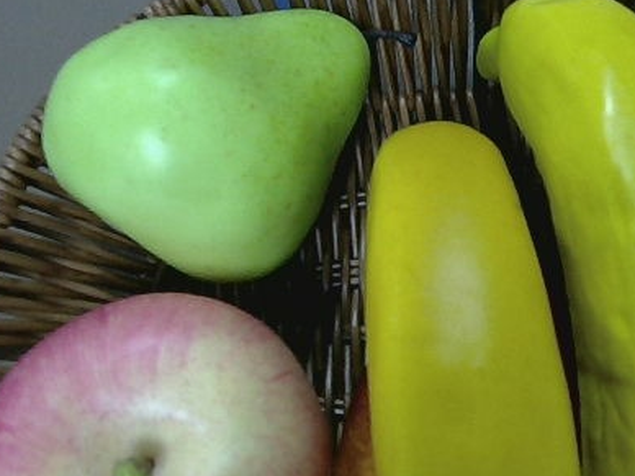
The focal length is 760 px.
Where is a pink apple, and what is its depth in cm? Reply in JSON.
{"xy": [146, 468], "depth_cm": 16.2}
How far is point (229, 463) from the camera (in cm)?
16.4
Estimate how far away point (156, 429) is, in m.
0.17
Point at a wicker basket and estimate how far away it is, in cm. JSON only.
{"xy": [40, 260], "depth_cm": 22.3}
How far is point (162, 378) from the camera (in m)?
0.17
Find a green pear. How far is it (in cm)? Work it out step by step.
Position in the image: (197, 130)
Edges: (64, 63), (331, 172)
Apparent span = sqrt((331 - 64)^2 + (172 - 63)^2) = 288 px
True span: about 7.2 cm
Distance from the camera = focal length * true span / apparent span = 760 * 7.2 / 288 = 19.0 cm
